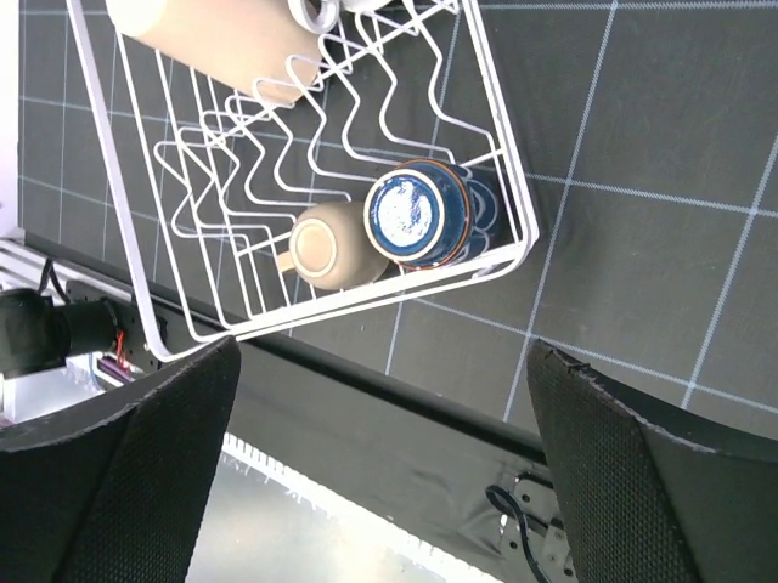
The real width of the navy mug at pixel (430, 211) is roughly 6.0cm.
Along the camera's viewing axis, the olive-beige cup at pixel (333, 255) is 32.3cm out.
